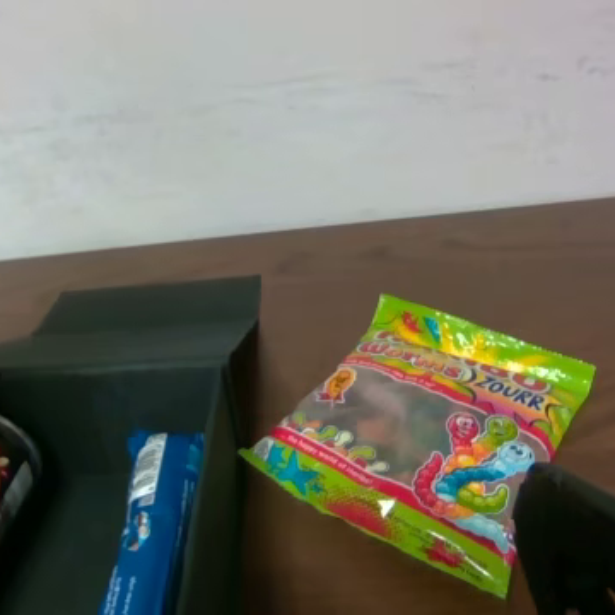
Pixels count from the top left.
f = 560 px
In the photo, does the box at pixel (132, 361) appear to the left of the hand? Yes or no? Yes.
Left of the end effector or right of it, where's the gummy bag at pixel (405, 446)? right
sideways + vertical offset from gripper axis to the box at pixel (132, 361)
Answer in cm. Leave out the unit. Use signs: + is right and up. -5.9, -7.7
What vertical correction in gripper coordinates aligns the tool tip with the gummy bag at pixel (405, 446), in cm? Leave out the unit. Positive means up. -11.6
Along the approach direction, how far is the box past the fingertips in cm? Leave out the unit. 18.1
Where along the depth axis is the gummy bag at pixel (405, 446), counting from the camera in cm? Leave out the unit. 28.8
